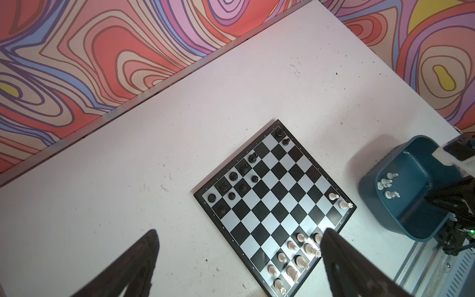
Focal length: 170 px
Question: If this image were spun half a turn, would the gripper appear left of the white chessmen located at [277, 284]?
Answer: No

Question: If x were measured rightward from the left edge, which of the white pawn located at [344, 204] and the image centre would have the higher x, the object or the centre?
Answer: The object

